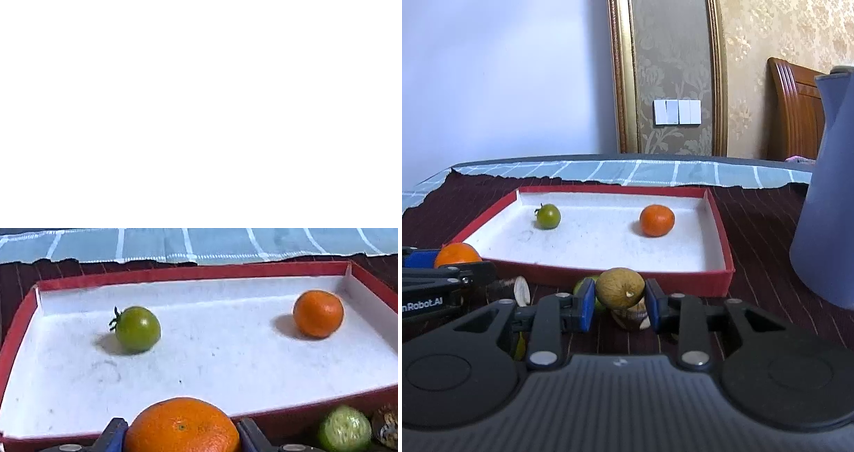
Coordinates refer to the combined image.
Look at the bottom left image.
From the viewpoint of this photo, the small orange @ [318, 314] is 32.6 centimeters away.
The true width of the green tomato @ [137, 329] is 3.6 centimeters.
